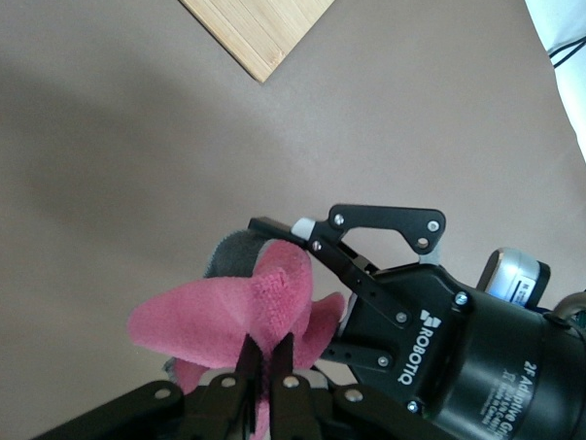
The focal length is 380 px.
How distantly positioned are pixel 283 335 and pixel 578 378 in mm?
133

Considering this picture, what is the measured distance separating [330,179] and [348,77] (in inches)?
5.44

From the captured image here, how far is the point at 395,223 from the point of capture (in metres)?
0.191

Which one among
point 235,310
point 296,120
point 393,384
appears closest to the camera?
point 235,310

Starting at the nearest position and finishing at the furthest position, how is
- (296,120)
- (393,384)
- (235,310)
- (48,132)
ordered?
1. (235,310)
2. (393,384)
3. (48,132)
4. (296,120)

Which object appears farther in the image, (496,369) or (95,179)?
(95,179)

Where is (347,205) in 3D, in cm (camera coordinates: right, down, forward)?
(2.8, -0.7, 19.4)

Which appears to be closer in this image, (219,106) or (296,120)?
(219,106)

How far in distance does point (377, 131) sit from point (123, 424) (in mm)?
507

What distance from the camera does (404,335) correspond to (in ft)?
0.618

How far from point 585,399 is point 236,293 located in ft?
0.513

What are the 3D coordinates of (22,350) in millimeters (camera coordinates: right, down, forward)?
(-337, 163, 463)

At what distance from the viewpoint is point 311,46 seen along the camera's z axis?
1.483 feet

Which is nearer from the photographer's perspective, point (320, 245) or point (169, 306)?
point (169, 306)

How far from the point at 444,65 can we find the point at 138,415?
1.901ft

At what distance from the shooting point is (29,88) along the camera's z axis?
360mm

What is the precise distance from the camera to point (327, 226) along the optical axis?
7.85 inches

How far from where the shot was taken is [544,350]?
6.72 inches

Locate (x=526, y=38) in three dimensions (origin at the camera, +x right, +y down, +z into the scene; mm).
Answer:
(359, -279, 579)

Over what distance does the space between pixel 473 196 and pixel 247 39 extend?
19.33 inches

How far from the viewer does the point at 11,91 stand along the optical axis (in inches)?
14.01

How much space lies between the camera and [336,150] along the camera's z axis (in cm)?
52.6

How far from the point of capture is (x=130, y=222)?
45.3cm
